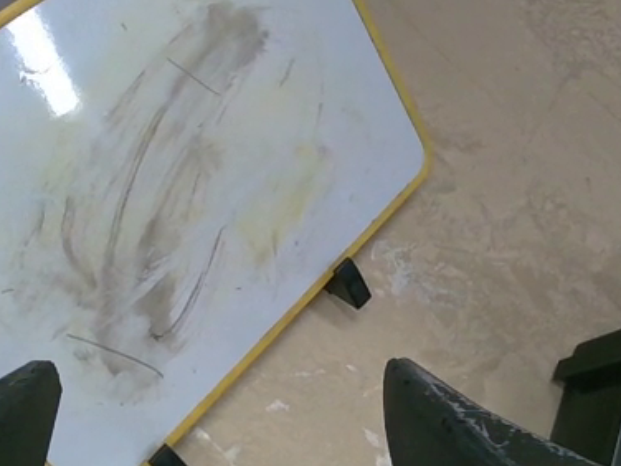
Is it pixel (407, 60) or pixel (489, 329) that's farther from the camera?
Pixel (407, 60) is more distant.
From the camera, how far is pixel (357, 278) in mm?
About 378 millimetres from the camera.
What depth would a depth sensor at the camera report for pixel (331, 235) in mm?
Approximately 382 millimetres.
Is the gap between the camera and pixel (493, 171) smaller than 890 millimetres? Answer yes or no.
Yes.
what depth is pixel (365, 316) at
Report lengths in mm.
Close to 405 millimetres.
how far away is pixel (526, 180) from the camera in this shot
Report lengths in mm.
It's about 472 millimetres away.
